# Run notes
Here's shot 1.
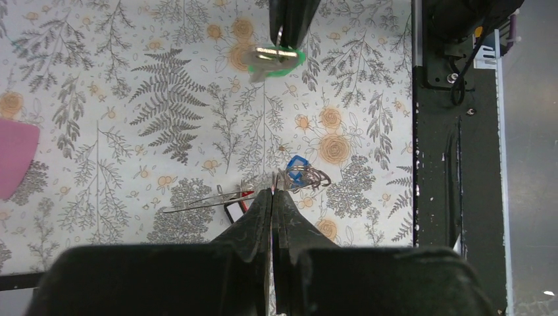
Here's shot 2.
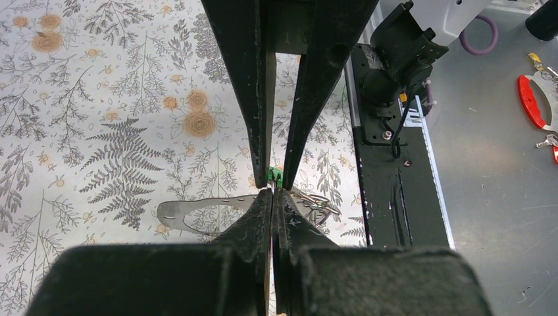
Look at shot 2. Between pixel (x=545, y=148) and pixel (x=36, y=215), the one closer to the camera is pixel (x=36, y=215).
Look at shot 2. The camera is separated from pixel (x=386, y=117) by 451mm.
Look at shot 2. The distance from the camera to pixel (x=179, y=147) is 394mm.
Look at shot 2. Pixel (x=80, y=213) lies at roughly 342mm from the camera.
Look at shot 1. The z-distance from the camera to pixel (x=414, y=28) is 408mm.
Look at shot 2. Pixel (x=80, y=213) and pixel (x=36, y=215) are 47mm apart.
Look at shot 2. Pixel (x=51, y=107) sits 386mm from the camera.
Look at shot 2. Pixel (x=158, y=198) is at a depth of 364mm.
